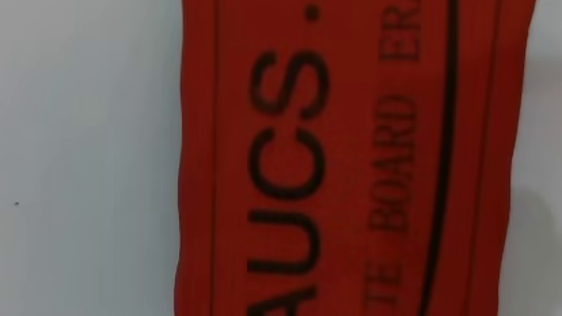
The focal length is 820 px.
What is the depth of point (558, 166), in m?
0.157
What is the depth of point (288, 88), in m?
0.133
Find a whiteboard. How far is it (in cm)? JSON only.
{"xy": [37, 156], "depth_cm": 16.1}
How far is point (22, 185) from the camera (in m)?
0.162
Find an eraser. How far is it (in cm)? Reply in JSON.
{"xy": [348, 197], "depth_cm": 13.7}
